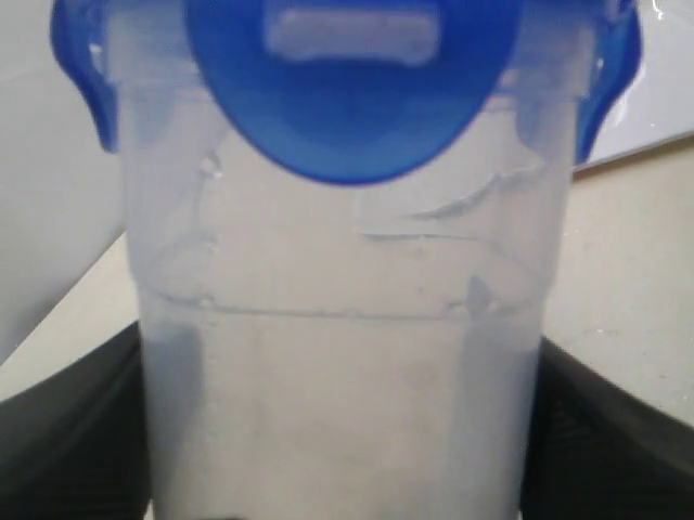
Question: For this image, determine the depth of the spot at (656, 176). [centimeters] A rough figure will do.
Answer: 26 centimeters

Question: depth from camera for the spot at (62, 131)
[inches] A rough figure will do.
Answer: 19 inches

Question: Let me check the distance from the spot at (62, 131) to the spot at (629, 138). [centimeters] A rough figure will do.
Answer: 45 centimeters

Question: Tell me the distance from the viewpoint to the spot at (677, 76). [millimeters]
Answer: 319 millimeters

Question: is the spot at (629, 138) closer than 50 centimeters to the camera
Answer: yes

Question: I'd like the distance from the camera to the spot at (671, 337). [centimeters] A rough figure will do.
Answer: 20 centimeters

